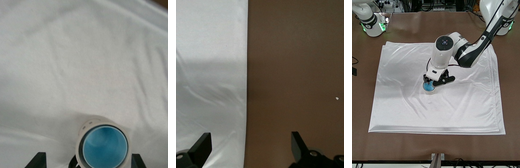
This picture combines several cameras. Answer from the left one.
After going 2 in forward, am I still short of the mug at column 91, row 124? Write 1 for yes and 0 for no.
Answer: 1
